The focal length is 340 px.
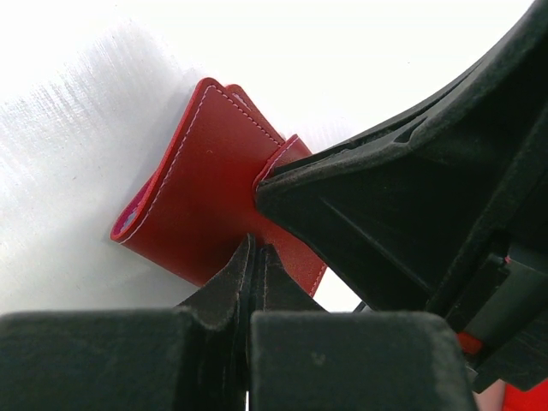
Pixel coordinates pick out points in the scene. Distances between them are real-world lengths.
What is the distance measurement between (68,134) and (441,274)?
12.4 cm

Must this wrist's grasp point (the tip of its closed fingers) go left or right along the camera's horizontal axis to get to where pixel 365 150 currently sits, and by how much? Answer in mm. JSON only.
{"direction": "right", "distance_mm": 33}

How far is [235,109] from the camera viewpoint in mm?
135

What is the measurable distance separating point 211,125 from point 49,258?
0.072 meters

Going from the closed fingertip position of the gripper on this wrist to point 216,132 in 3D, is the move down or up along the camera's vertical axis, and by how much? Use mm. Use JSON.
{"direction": "up", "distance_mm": 49}

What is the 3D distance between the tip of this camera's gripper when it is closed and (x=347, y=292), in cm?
10.2

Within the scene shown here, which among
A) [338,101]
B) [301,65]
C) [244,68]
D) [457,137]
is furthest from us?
[338,101]

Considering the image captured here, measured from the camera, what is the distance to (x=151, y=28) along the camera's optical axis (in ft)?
0.397

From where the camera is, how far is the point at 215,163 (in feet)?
0.436

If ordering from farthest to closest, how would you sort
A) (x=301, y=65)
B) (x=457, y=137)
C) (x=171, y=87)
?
(x=301, y=65)
(x=171, y=87)
(x=457, y=137)

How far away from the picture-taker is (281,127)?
168 mm

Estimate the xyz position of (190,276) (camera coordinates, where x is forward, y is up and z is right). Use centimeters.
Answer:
(13.6, -2.7, -3.5)

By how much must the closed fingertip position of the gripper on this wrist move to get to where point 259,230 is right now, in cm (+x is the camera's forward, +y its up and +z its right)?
(0.2, 0.9, -0.1)

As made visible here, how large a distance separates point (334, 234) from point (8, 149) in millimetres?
107

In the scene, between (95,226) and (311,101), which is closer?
(95,226)

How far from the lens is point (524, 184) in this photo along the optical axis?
68mm

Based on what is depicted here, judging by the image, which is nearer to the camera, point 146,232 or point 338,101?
point 146,232

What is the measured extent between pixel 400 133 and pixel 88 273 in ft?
0.371

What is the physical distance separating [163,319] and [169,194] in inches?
3.74

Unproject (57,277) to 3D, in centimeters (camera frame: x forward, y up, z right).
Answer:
(11.2, -2.3, -7.4)

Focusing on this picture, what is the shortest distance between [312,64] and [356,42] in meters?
0.042

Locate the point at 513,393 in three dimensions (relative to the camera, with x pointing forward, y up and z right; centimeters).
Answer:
(52.6, -29.2, 37.6)

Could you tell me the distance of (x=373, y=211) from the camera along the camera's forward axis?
4.13 inches

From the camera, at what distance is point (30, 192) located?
4.08 inches

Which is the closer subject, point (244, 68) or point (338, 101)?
point (244, 68)

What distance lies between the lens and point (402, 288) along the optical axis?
110mm

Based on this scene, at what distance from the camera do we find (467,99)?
0.230 feet
